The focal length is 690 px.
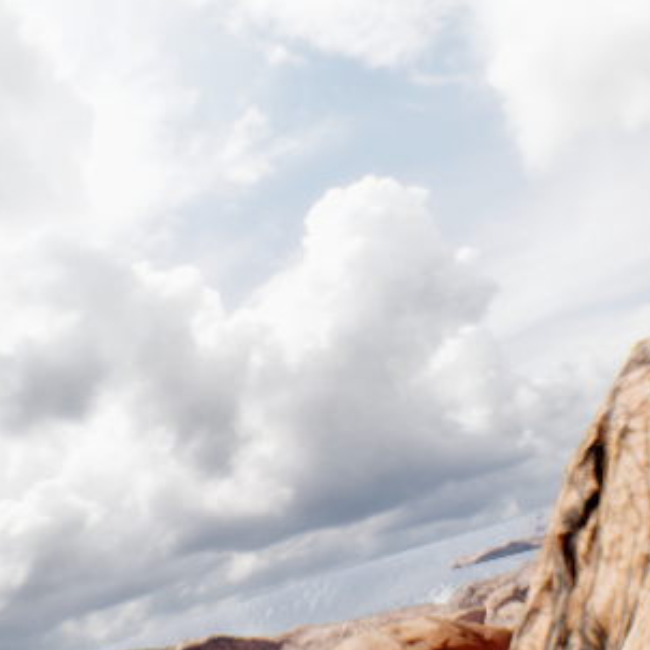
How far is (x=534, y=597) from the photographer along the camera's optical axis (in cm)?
2036

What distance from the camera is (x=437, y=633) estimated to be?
86.0 feet

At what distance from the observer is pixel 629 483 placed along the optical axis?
55.3 feet

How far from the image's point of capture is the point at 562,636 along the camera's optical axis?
17908 mm

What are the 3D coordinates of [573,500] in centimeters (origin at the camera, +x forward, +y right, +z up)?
(1910, 618, -449)

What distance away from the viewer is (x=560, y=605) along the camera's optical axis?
1872 cm

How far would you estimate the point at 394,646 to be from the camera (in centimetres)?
2599

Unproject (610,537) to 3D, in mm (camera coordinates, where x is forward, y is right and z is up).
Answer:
(17269, 6376, -4867)

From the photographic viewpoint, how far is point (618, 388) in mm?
19037

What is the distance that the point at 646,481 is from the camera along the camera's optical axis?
53.2ft

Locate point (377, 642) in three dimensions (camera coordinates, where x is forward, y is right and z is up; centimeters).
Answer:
(2633, 164, -1160)

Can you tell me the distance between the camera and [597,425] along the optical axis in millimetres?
19289
